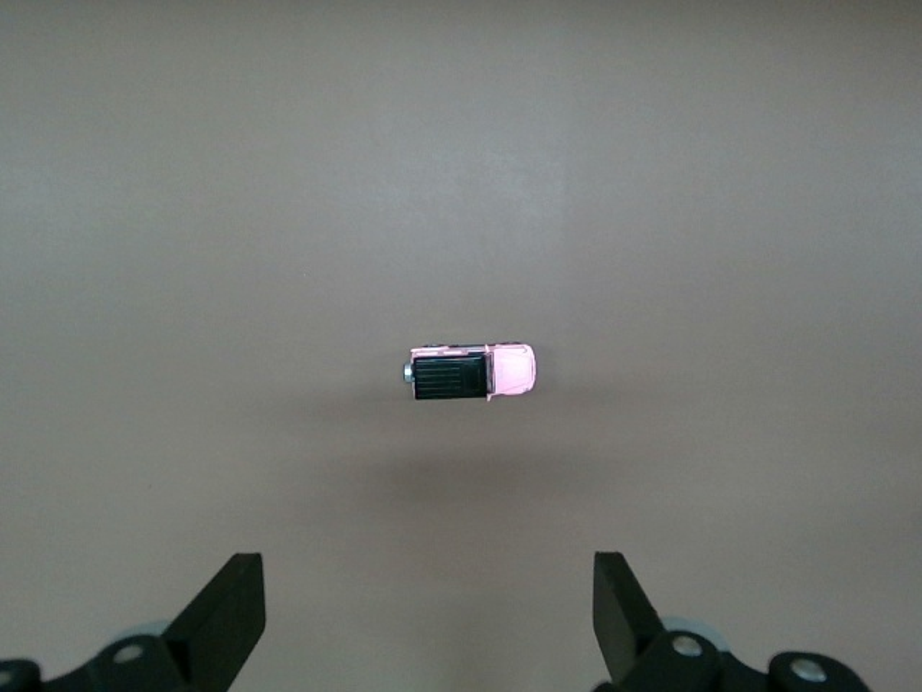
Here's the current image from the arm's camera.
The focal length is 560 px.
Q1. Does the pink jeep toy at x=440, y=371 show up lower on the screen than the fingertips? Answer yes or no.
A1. No

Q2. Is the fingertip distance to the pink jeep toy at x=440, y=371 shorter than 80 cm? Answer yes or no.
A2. Yes

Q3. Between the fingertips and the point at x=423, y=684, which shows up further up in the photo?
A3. The fingertips

